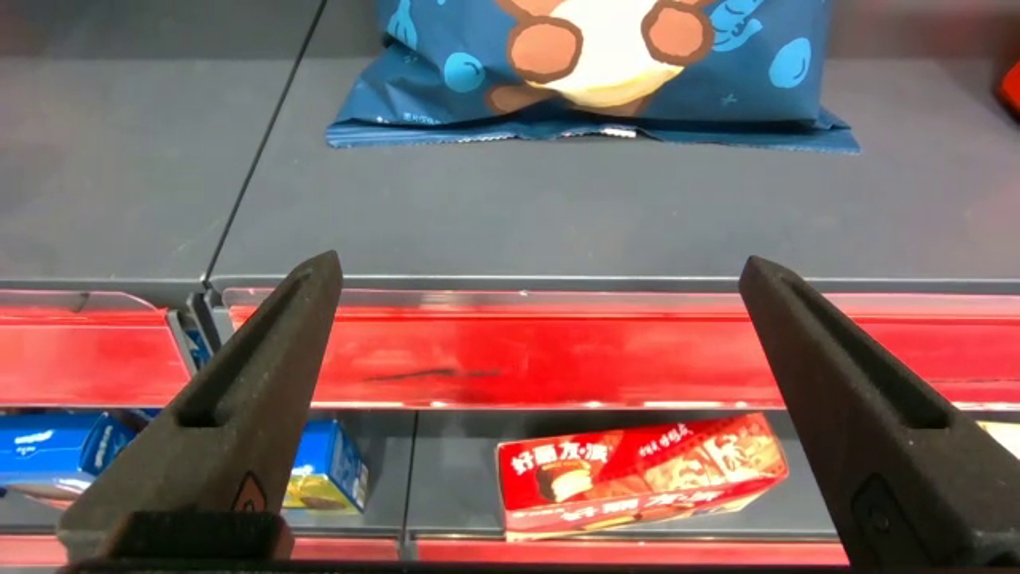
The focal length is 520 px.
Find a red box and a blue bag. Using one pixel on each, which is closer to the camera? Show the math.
Red box: at (639, 469), depth ≈ 43.3 cm
Blue bag: at (590, 64), depth ≈ 17.8 cm
Comparison: 17.8 < 43.3
Closer: blue bag
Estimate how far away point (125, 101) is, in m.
0.229
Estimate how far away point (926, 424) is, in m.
0.078
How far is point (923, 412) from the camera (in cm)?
7.9
